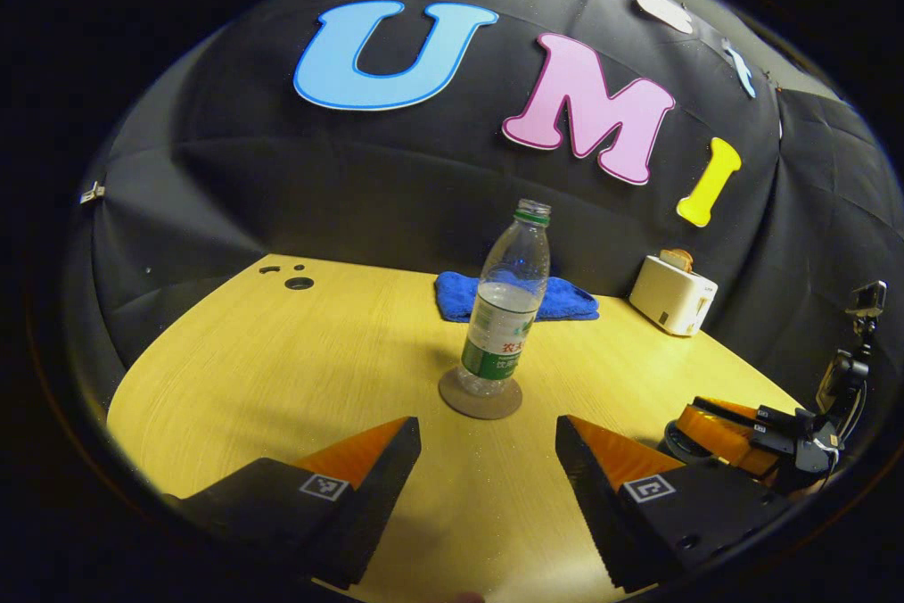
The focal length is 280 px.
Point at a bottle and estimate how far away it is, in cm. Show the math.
Location: (515, 271)
Opposite edges: (477, 291), (538, 306)
Size in the image = √((538 − 477)² + (306 − 291)²) = 63 px
Physical size ≈ 5.8 cm
Depth = focal length × physical size / size in the image = 280 × 5.8 / 63 = 25.8 cm
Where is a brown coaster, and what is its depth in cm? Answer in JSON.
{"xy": [488, 408], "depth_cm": 29.1}
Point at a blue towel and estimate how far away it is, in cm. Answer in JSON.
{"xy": [567, 305], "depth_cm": 58.2}
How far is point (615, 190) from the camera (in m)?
0.559
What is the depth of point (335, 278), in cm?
50.4
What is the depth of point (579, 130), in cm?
45.8
